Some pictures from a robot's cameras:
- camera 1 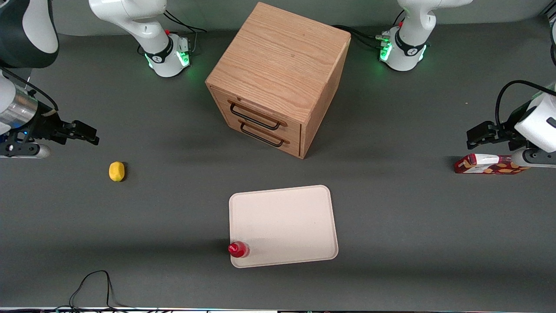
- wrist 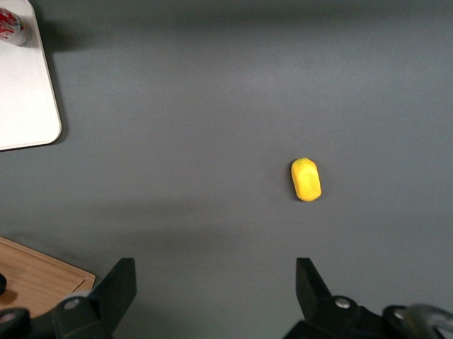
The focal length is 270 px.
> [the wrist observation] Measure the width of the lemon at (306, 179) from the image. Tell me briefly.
The lemon at (306, 179) has a width of 1.9 in.
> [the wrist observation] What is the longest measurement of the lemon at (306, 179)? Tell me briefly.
The longest side of the lemon at (306, 179) is approximately 3.3 in.
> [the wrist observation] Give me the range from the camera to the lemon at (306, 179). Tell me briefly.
The camera sees the lemon at (306, 179) at a depth of 19.2 in.
